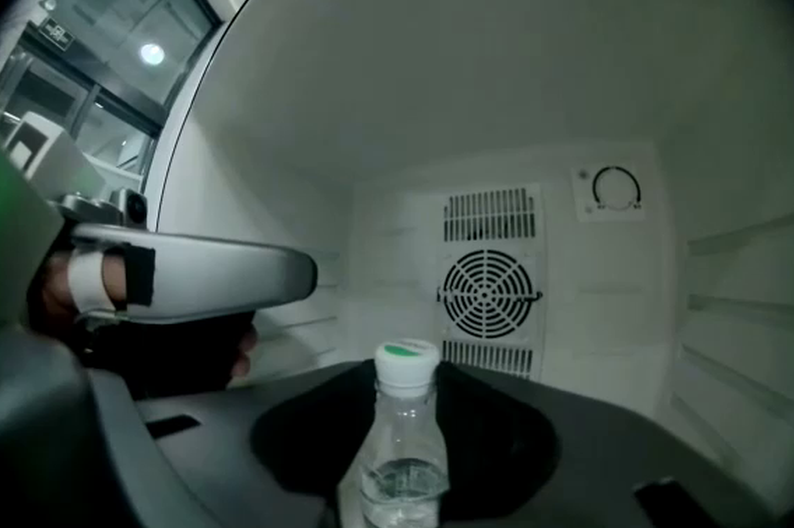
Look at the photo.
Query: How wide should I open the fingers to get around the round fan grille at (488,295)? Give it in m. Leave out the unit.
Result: 0.081
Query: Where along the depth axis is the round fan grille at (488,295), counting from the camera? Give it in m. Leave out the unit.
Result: 0.177
